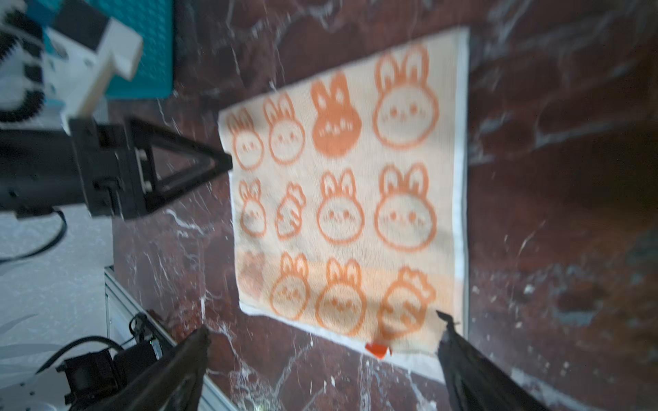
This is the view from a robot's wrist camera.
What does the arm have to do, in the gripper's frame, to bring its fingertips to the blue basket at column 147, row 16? It needs 224 millimeters left, 161 millimeters up and 321 millimeters forward.
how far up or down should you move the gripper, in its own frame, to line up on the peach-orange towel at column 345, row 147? Looks like 38 millimeters up.
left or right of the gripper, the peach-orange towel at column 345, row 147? I'd say right.
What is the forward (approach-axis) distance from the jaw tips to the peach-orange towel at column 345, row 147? 149 millimeters.
